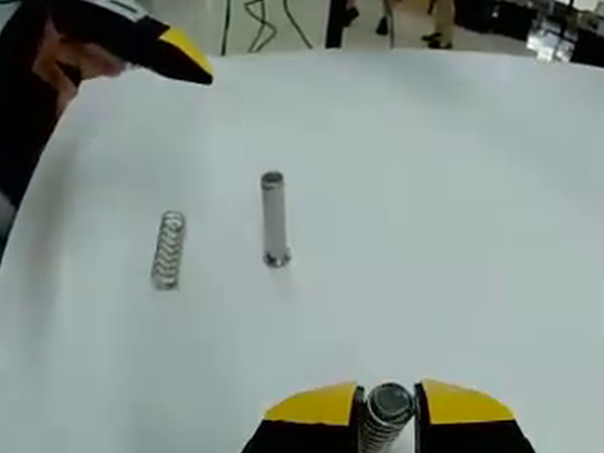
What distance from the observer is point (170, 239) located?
231 mm

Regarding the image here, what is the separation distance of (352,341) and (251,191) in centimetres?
13.7

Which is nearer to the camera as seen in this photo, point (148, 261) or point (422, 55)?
point (148, 261)

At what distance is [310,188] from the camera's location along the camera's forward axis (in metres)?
0.282

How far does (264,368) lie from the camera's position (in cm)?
17.6

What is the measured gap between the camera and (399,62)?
20.61 inches

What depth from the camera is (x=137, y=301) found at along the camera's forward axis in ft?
0.667

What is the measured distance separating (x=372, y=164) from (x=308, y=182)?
0.059 m

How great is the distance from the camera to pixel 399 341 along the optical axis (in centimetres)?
18.6

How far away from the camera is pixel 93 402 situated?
155 millimetres

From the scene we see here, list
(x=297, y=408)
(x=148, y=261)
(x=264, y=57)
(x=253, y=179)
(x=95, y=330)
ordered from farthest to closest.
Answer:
(x=264, y=57) > (x=253, y=179) > (x=148, y=261) > (x=95, y=330) > (x=297, y=408)

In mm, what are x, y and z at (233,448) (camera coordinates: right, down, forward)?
(-33, 94, 145)

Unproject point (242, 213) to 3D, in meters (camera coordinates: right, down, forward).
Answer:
(-0.040, -0.008, 0.260)

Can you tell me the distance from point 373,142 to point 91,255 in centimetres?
24.8

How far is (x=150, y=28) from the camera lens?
217 millimetres

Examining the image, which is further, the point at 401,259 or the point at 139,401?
the point at 401,259

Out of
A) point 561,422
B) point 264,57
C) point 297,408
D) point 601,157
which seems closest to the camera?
point 297,408

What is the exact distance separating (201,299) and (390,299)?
0.104 metres

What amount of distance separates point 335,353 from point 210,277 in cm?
8.4

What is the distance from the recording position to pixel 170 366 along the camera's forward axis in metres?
0.175

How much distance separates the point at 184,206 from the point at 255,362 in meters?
0.132

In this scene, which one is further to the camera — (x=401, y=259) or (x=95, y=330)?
(x=401, y=259)

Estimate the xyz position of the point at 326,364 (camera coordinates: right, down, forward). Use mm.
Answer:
(10, 66, 177)
